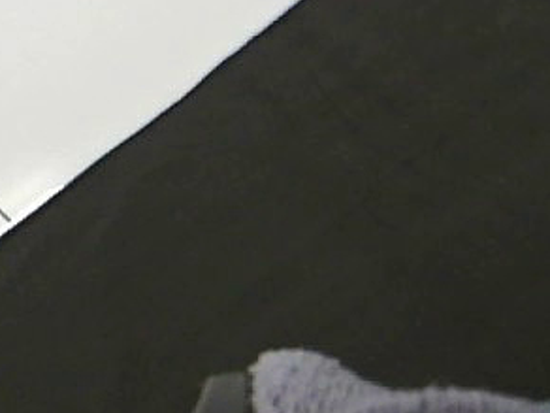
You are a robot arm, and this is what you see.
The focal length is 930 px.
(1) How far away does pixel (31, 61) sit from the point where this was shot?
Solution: Approximately 89.2 cm.
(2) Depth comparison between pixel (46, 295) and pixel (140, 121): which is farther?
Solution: Pixel (140, 121).
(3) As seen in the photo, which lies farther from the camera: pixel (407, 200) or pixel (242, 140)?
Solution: Pixel (242, 140).
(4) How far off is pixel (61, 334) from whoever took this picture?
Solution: Approximately 78.3 cm.
